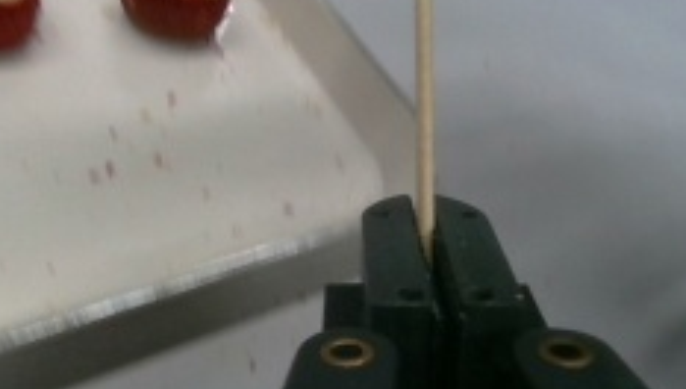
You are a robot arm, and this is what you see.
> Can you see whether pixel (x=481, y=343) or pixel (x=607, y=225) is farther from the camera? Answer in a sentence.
Of pixel (x=481, y=343) and pixel (x=607, y=225), the camera is farther from pixel (x=607, y=225).
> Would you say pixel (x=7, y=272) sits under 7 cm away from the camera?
Nope
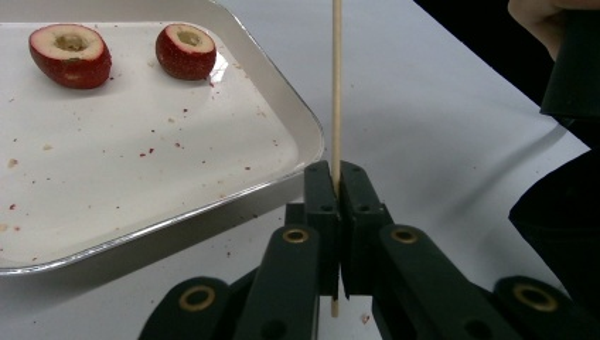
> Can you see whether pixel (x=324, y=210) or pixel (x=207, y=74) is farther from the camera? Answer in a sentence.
Of pixel (x=324, y=210) and pixel (x=207, y=74), the camera is farther from pixel (x=207, y=74).
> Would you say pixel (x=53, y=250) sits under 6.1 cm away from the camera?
Nope
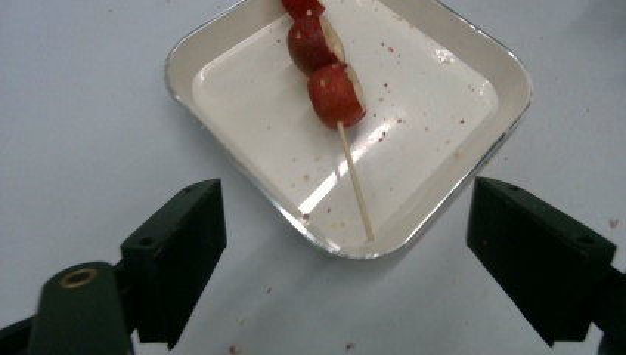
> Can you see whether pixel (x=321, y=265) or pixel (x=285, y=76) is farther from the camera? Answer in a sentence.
Of pixel (x=321, y=265) and pixel (x=285, y=76), the camera is farther from pixel (x=285, y=76).
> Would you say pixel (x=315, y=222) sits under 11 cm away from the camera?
Nope
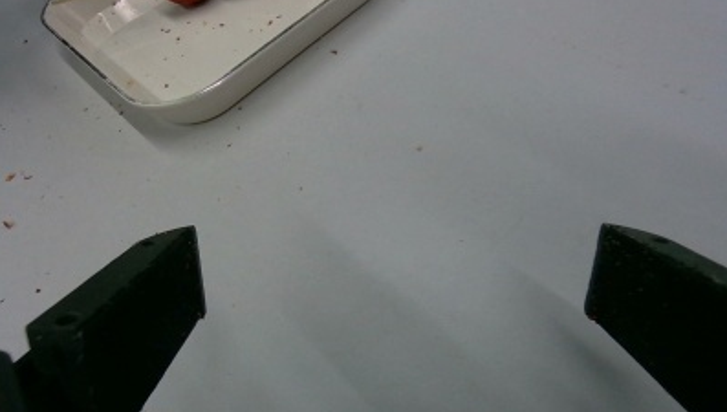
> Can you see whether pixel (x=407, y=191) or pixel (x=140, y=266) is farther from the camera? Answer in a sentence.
Of pixel (x=407, y=191) and pixel (x=140, y=266), the camera is farther from pixel (x=407, y=191).
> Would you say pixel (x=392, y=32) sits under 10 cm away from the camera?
Nope
